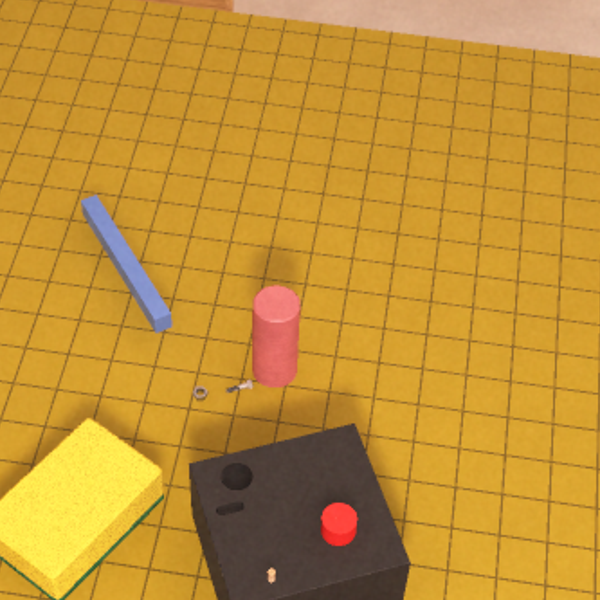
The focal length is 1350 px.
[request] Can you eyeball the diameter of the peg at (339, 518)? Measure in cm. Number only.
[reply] 2.2
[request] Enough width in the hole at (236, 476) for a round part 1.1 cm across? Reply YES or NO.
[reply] YES
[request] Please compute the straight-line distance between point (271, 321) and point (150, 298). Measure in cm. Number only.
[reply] 13.3
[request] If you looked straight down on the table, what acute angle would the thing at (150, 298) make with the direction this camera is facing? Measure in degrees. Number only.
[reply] 31
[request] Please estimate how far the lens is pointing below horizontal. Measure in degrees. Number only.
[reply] 51
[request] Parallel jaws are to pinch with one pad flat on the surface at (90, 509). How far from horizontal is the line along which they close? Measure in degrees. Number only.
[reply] 90
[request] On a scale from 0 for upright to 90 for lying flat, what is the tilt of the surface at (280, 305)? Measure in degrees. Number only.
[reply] 90
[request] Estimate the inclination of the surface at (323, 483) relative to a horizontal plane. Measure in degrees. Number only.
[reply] 0
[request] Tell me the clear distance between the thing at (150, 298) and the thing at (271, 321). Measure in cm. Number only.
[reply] 7.2
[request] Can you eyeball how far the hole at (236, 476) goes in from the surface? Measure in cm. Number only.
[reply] 1.2
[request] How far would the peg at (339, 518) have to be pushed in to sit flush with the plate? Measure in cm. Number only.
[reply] 1.5
